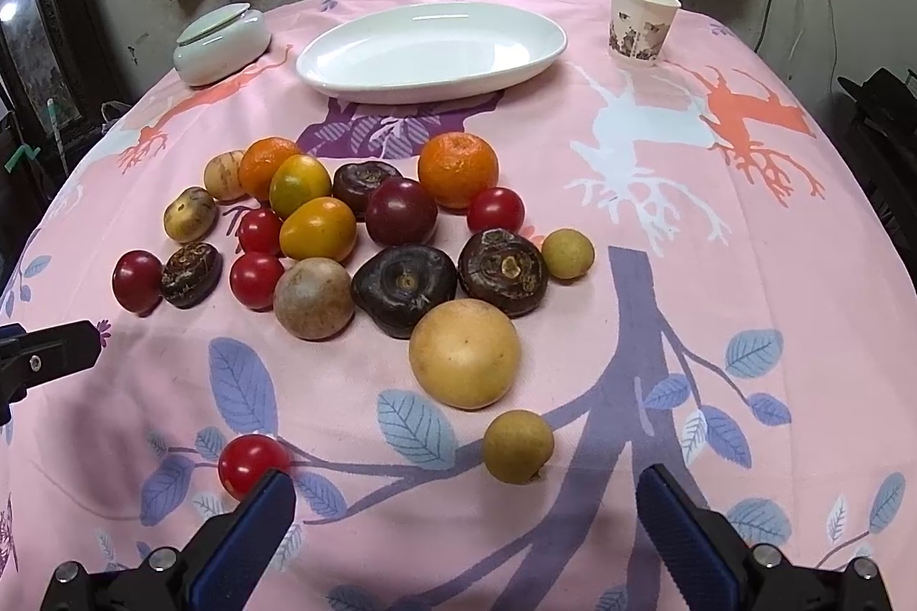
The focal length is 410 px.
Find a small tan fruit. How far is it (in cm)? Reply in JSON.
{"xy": [518, 446], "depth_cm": 15.0}
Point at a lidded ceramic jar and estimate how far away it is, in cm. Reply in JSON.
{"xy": [222, 47], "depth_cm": 32.9}
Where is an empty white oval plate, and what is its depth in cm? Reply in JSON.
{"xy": [433, 53], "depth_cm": 32.9}
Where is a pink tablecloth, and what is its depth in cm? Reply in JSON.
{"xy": [774, 291], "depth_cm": 19.5}
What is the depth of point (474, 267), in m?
0.185
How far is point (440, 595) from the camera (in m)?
0.142
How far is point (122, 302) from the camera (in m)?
0.193
